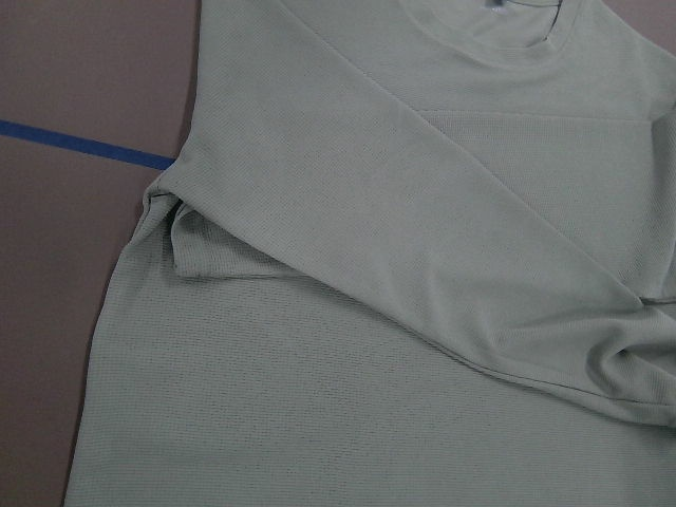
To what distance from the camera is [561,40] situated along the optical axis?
1.530 feet

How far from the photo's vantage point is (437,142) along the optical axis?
1.325ft

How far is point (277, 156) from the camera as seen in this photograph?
36.3 cm

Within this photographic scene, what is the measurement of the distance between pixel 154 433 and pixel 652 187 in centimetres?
47.1

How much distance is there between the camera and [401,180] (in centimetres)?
38.7

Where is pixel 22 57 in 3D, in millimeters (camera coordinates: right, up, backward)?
(-214, 135, -331)

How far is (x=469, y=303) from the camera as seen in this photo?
0.382 m

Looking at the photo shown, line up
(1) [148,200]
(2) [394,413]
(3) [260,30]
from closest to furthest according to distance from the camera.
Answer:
(1) [148,200] → (2) [394,413] → (3) [260,30]

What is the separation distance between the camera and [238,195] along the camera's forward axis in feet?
1.142

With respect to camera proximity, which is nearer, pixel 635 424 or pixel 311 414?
pixel 311 414

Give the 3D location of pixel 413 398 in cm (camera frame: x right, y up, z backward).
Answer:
(5.4, -10.3, -35.7)

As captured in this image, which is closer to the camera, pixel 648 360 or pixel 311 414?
pixel 311 414

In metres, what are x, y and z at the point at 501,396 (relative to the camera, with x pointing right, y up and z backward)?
(0.125, -0.108, -0.378)

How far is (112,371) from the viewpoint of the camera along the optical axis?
0.305m

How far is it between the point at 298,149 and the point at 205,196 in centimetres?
7.9

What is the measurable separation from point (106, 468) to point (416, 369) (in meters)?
0.213

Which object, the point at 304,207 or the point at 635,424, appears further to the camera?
the point at 635,424

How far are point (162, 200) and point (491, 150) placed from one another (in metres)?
0.269

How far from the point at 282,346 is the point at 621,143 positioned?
0.370 m

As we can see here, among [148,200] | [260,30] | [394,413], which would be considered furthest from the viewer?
[260,30]

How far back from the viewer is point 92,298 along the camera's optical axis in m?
0.314

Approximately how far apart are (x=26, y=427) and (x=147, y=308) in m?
0.095

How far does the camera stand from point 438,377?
0.366 meters
